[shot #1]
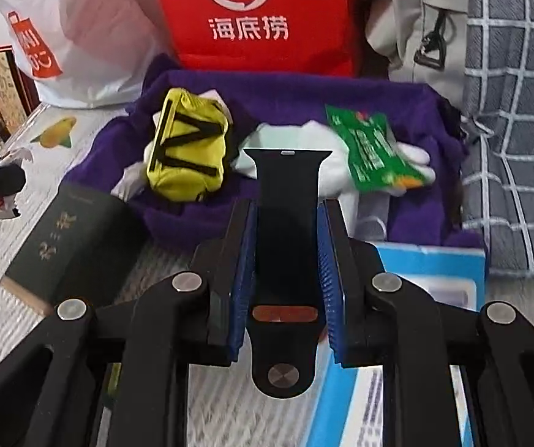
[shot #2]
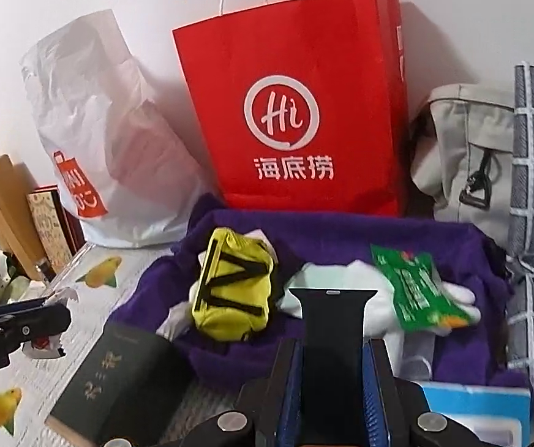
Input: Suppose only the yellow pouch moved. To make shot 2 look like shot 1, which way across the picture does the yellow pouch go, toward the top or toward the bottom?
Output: toward the top
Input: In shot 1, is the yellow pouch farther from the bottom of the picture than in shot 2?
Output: yes
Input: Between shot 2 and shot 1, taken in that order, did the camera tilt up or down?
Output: down
